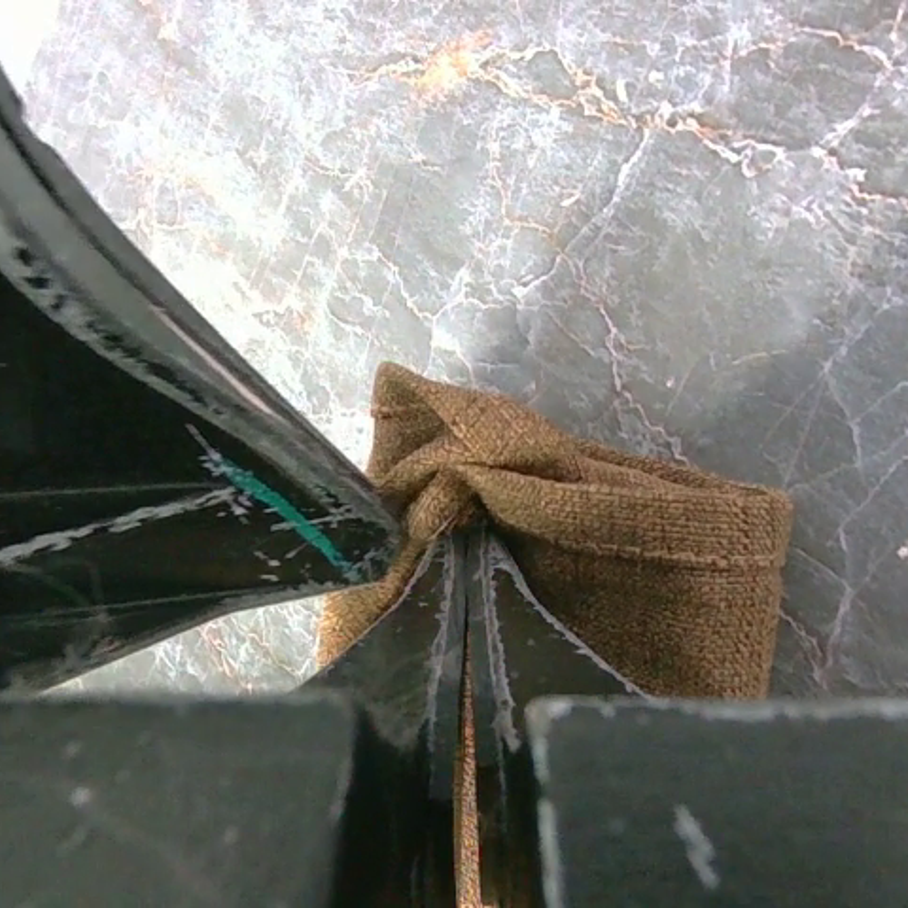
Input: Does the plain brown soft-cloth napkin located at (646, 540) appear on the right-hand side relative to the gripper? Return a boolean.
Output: true
